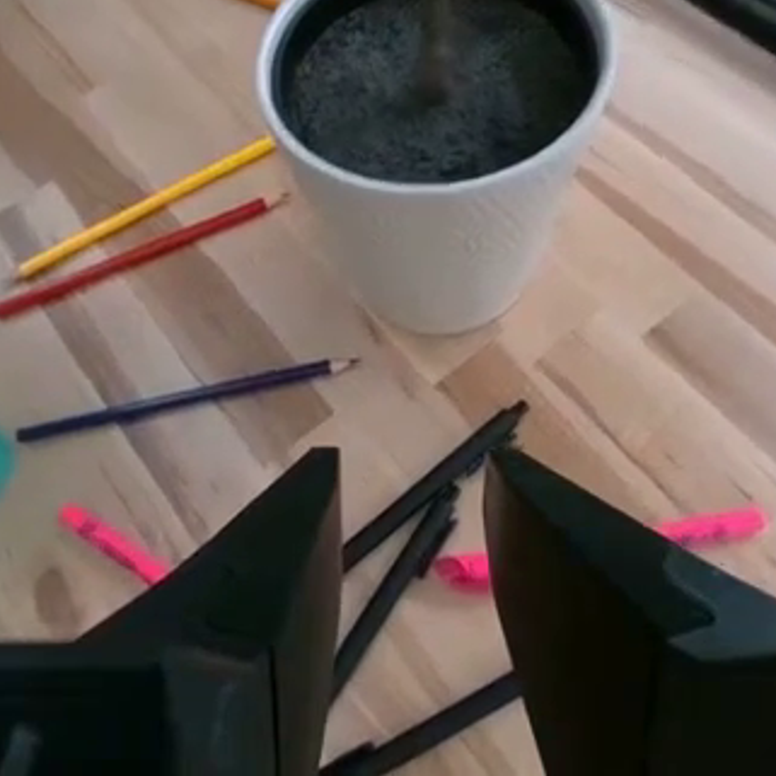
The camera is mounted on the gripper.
**Question:** Cropping in from just one edge, from which edge, top or bottom, would the red pencil at (x=30, y=298) survive longer than the black pen at (x=417, y=496)?
**Answer:** bottom

**Question:** Suppose a hand presses on the camera-view left side of the pink pen at (x=78, y=520) and shoves it sideways; will the pink pen at (x=78, y=520) go away from the gripper or toward the gripper?
**Answer:** toward the gripper

**Question:** If a laser pointer held at the black pen at (x=417, y=496) put its dot on the red pencil at (x=30, y=298), in which direction across the image was it shining, right or left?
**Answer:** left

**Question:** If paint floods the photo upward from the bottom, does the red pencil at (x=30, y=298) stay clear of it longer than the pink pen at (x=78, y=520)?
**Answer:** yes

**Question:** Seen from the camera, does reaching the pink pen at (x=78, y=520) from its left put the hand between the black pen at (x=417, y=496) and the pink pen at (x=78, y=520)?
**Answer:** no

